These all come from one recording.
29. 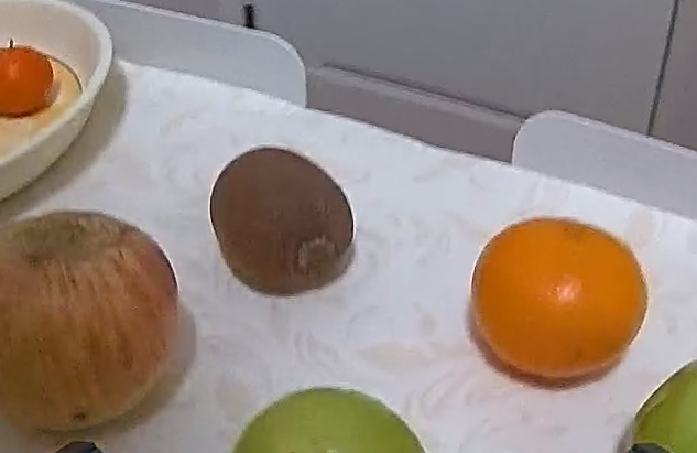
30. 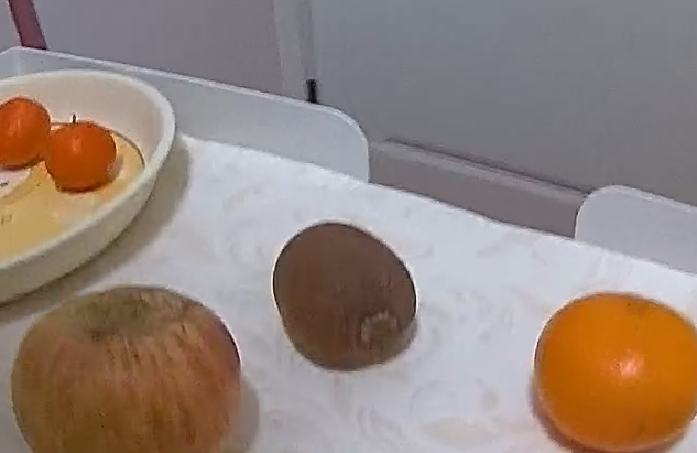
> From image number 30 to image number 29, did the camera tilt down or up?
down
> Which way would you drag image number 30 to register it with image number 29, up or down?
up
